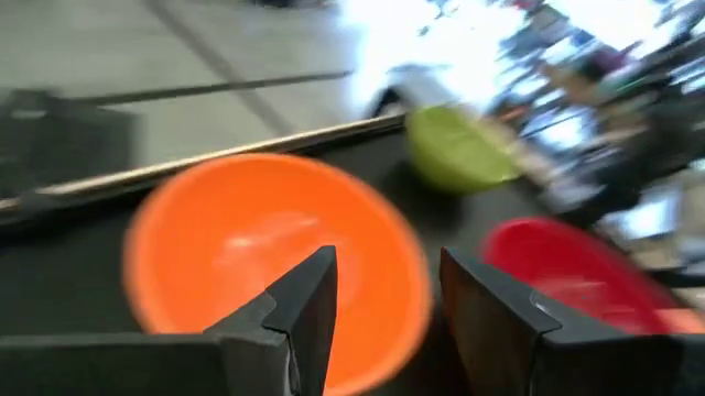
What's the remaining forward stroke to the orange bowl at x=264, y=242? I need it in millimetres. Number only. 228
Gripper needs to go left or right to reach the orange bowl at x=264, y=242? left
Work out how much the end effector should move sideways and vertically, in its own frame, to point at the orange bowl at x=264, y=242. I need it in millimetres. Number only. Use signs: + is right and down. (-102, 106)
